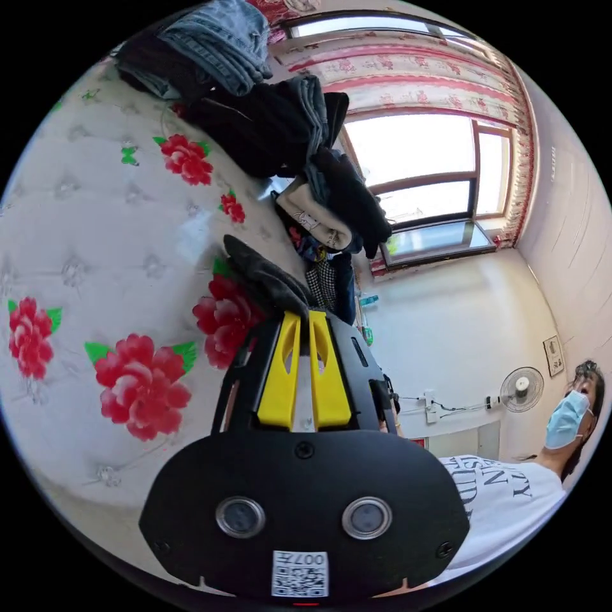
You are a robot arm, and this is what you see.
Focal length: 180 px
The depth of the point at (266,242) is 483 mm.
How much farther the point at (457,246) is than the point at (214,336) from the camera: 1434 mm.
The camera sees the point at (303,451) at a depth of 49 mm.
